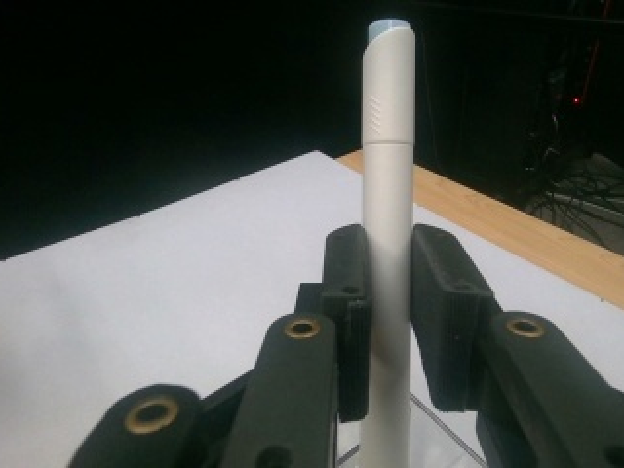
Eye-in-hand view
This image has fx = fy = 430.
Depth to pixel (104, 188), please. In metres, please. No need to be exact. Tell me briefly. It's roughly 0.55 metres from the lens.
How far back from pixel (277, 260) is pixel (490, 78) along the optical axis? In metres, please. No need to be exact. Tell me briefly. It's 1.16 metres farther away.
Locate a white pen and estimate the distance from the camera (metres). (387, 234), 0.09 metres
